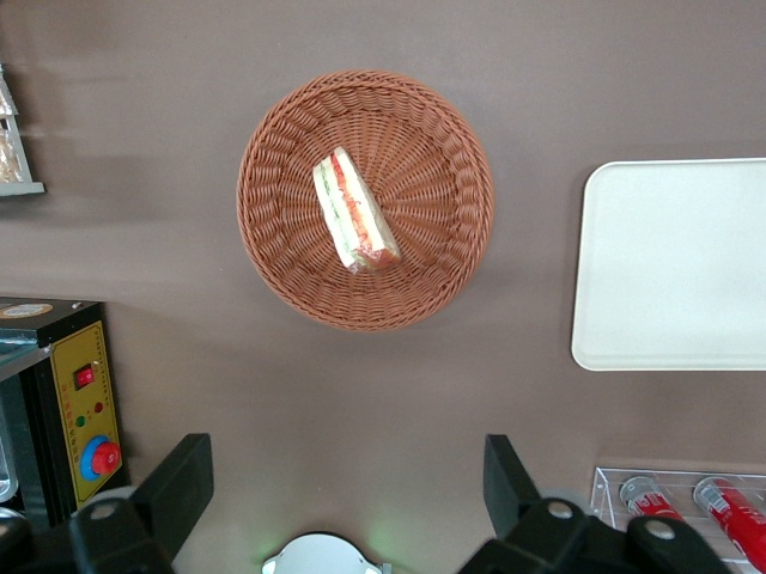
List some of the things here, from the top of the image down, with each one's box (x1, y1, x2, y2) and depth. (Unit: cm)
1. brown wicker basket: [237, 71, 493, 331], 55.2 cm
2. wrapped sandwich: [314, 147, 401, 274], 46.9 cm
3. white rectangular tray: [572, 158, 766, 371], 57.3 cm
4. black and yellow machine: [0, 298, 128, 532], 56.2 cm
5. clear plastic bin: [591, 468, 766, 574], 64.6 cm

